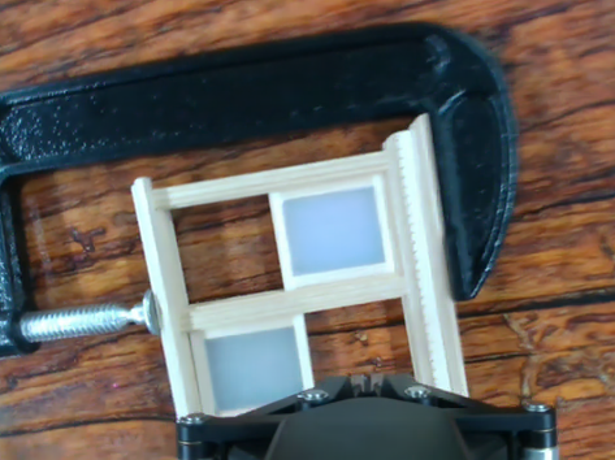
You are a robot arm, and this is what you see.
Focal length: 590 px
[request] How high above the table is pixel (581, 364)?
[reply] 0.0 in
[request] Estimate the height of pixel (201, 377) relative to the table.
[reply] 0.6 in
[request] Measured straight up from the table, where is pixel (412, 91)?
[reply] 0.6 in
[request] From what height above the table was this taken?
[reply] 12.2 in
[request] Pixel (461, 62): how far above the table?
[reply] 0.7 in
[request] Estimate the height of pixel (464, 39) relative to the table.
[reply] 0.6 in
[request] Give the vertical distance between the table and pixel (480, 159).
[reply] 0.7 in
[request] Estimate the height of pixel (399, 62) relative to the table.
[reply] 0.6 in
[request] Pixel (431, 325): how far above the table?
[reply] 0.8 in
